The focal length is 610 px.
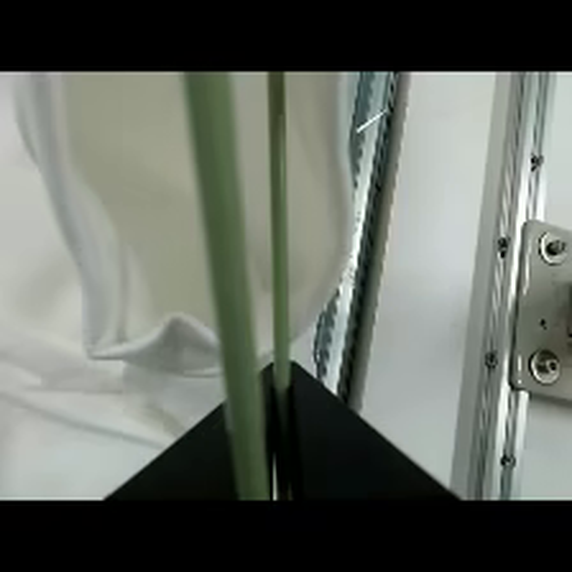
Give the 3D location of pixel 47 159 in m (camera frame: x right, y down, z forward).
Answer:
(-0.096, -0.059, 0.267)

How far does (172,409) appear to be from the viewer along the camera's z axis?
0.910 feet

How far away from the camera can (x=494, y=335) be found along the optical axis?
0.344m

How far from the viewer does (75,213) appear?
0.265m

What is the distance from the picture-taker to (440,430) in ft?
1.089

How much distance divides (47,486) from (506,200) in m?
0.293

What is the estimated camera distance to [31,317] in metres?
0.265

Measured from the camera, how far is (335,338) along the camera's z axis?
0.325m

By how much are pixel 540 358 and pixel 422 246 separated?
0.289ft

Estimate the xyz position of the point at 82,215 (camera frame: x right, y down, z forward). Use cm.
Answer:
(-8.0, -3.5, 26.6)

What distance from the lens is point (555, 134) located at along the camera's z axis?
1.263ft

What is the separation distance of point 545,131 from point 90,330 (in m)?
0.297

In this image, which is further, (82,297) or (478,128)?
(478,128)

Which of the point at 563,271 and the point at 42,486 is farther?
the point at 563,271

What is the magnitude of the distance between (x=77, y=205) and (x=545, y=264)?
0.253 metres

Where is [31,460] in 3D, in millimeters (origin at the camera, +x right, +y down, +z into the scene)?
(-97, 68, 254)

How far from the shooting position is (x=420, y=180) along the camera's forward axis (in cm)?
35.4

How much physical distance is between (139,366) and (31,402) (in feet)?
0.154

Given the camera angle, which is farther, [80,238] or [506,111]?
[506,111]

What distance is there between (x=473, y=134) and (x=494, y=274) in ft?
0.288

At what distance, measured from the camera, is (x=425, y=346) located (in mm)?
337
